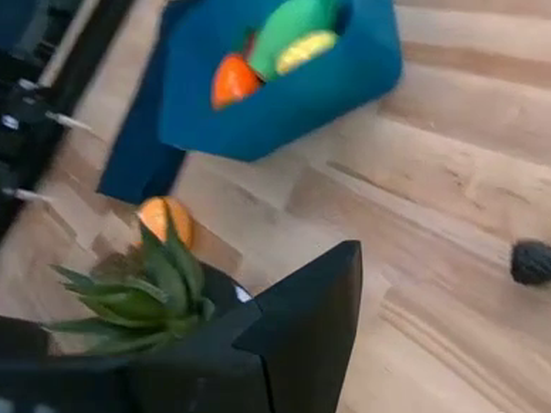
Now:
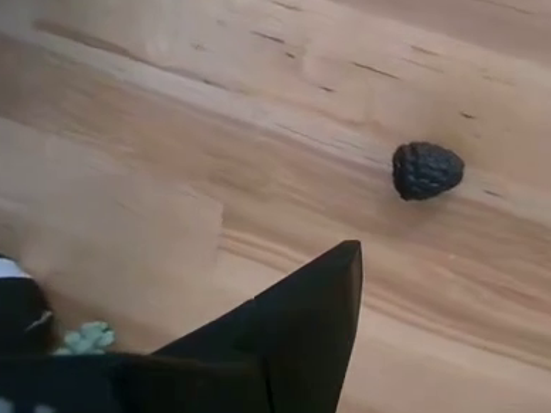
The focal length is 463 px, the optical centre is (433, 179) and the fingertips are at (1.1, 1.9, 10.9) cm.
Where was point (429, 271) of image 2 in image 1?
[532, 363]
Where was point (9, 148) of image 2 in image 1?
[285, 232]
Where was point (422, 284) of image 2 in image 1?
[524, 375]
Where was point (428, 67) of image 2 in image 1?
[549, 193]
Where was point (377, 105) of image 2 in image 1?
[510, 218]
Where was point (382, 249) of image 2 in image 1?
[495, 335]
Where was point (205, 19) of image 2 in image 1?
[413, 160]
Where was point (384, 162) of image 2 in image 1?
[508, 261]
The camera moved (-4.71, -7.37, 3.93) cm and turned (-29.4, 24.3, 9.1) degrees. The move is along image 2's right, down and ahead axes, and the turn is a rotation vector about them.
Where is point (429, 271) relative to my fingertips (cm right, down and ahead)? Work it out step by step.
Same point in image 1: (532, 363)
Lens distortion: small
Corrected for the turn = (532, 363) rotated by (29.4, -24.3, -9.1) degrees = (337, 112)
Disparity in y = 112 − 271 = -159 px
Pixels from centre = 112 − 179 = -67 px
Depth = (focal length × move down − pixels from centre × move ahead) ÷ disparity = (463 × (-7.37) − (-67) × 3.93) ÷ (-159) = (-3412.31 − (-263.31)) ÷ (-159) = -3149 ÷ (-159) = 19.8 cm
Right of the camera = (x − centre x) × depth ÷ focal length = (429 − 433) × 19.8 ÷ 463 = -0.2 cm
Down from the camera = (y − centre y) × depth ÷ focal length = (271 − 179) × 19.8 ÷ 463 = 3.9 cm
From the fingertips = (right, down, depth) − fingertips = (-0.2, 3.9, 19.8) − (1.1, 1.9, 10.9) = (-1.3, 2.0, 8.9) cm
Is that point where the fingertips would close? no
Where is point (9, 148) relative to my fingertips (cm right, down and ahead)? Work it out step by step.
Same point in image 1: (285, 232)
Lens distortion: small
Corrected for the turn = (285, 232) rotated by (29.4, -24.3, -9.1) degrees = (-19, 13)
Disparity in y = 13 − 148 = -135 px
Pixels from centre = 13 − 179 = -166 px
Depth = (focal length × move down − pixels from centre × move ahead) ÷ disparity = (463 × (-7.37) − (-166) × 3.93) ÷ (-135) = (-3412.31 − (-652.38)) ÷ (-135) = -2759.93 ÷ (-135) = 20.4 cm
Right of the camera ≈ -19.0 cm
Down from the camera ≈ -1.4 cm
From the fingertips = (right, down, depth) − fingertips = (-19.0, -1.4, 20.4) − (1.1, 1.9, 10.9) = (-20.1, -3.3, 9.5) cm
Is that point where the fingertips would close? no
